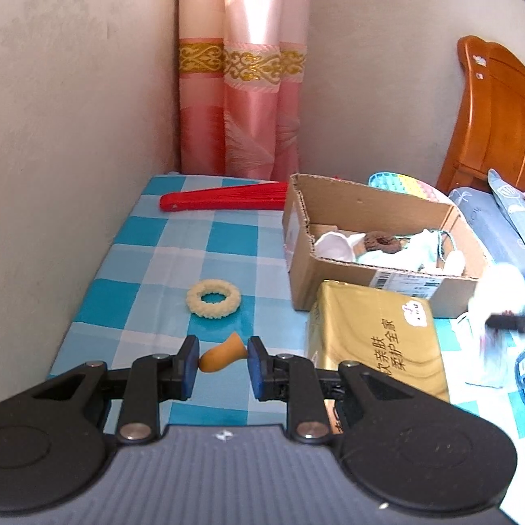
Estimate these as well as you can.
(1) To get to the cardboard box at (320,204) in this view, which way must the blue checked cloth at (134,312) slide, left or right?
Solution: Right
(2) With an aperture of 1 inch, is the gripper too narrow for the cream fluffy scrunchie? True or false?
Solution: True
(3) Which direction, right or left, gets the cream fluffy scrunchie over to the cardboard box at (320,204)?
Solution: Right
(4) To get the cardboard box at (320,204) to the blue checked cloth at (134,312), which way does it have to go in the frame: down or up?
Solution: Down
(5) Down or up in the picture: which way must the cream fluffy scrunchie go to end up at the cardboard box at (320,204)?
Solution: Up
